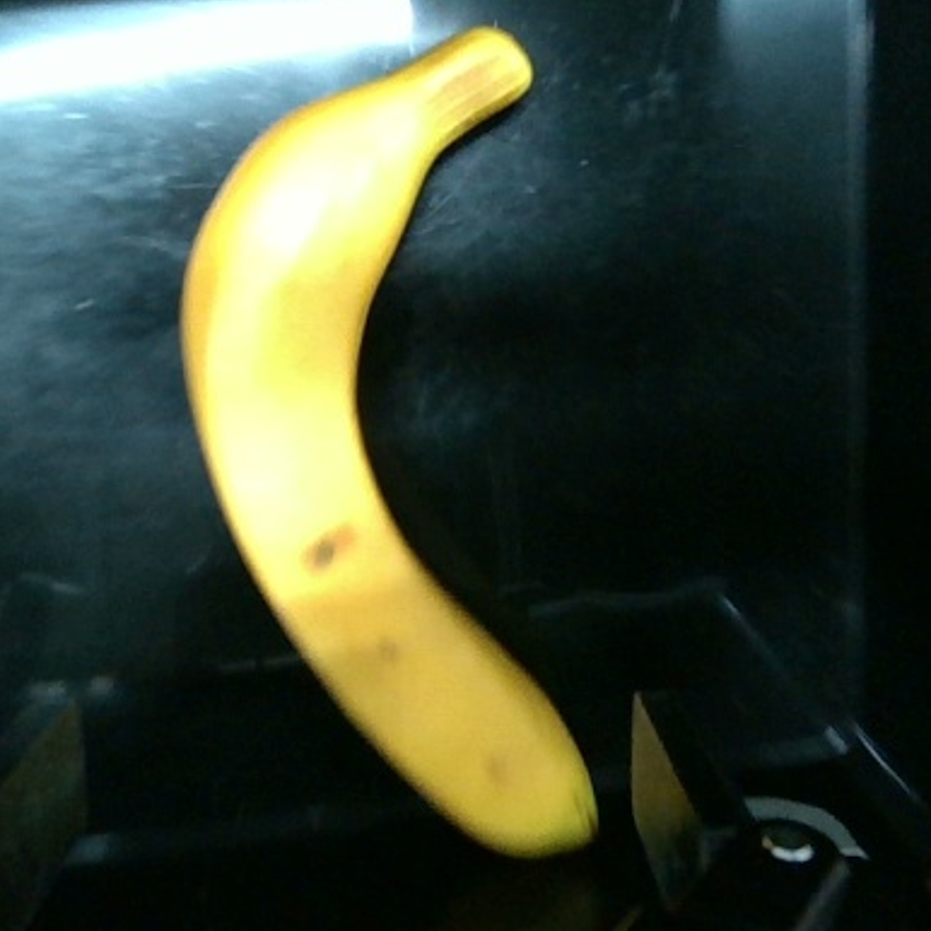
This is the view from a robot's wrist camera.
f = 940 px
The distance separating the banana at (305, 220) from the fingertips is 9 cm.
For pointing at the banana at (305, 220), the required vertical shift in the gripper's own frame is up.
